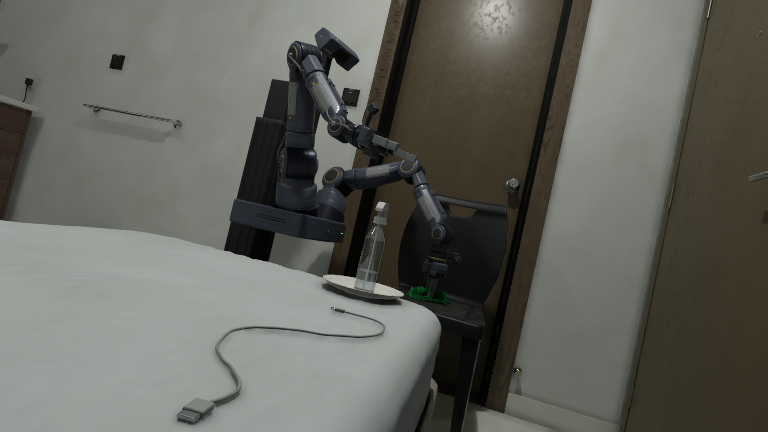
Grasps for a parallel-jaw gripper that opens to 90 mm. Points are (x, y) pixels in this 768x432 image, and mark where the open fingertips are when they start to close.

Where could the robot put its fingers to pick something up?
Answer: [[171, 407], [218, 423]]

